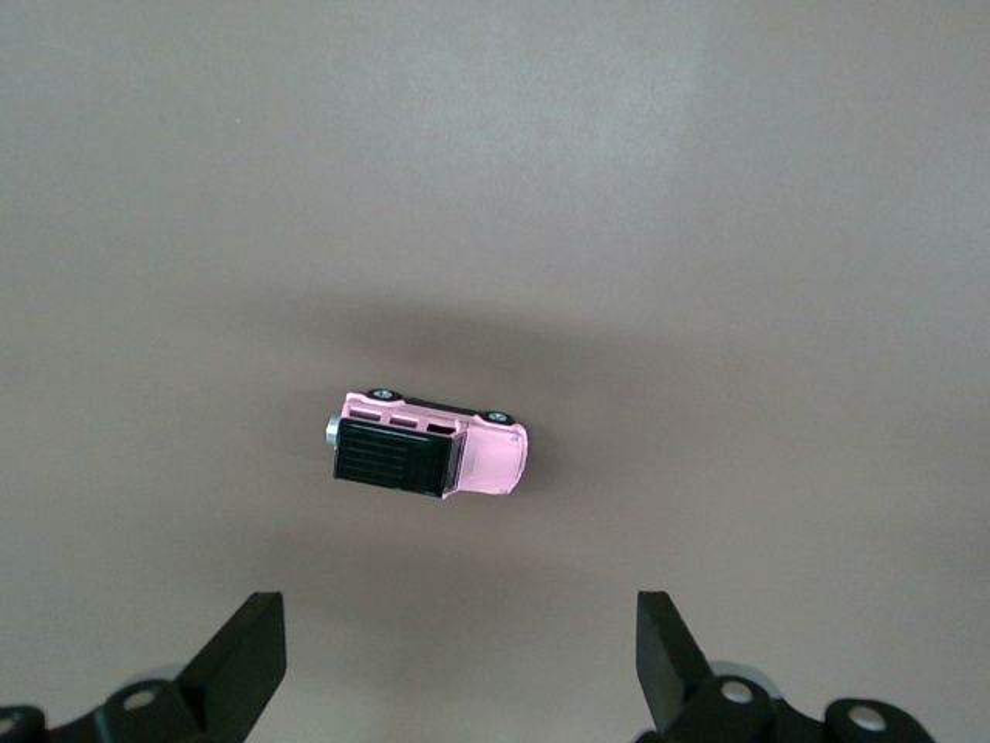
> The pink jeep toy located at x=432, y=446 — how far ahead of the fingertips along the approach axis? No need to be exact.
21 centimetres.
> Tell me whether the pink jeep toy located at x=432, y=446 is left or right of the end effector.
Left.
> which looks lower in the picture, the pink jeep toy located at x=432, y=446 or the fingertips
The fingertips.
